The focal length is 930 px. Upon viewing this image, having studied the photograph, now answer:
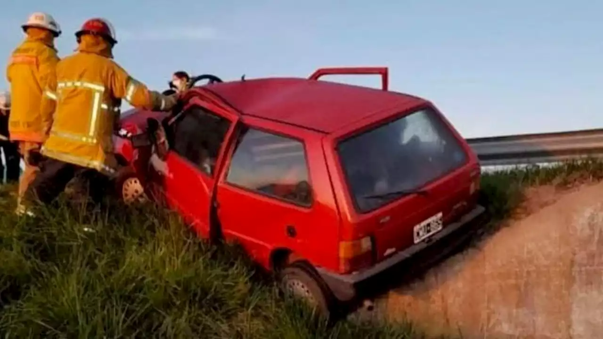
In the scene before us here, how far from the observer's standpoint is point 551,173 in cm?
791

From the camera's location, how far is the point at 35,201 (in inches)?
290

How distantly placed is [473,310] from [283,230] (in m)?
1.40

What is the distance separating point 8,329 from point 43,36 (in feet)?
10.7

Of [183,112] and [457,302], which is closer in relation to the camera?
[457,302]

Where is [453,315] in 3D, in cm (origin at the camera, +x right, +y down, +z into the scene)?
(103, 99, 629)

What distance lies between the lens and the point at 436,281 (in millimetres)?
6652

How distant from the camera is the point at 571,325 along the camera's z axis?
6.03m

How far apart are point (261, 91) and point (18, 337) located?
8.74 feet

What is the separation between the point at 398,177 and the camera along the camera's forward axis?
21.3 ft

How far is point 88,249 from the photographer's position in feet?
22.1

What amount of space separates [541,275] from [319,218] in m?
1.65

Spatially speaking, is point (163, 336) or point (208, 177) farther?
point (208, 177)

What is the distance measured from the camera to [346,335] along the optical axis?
5.81m

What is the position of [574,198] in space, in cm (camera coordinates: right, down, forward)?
(214, 23, 731)

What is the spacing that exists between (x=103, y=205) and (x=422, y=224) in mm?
2666

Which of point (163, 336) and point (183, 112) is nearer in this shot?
point (163, 336)

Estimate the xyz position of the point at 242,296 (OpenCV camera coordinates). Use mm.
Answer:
(-389, 846, 6180)

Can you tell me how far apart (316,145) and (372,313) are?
1.21 m

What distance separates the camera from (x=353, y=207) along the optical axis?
19.9 feet

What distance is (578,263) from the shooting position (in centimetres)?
654
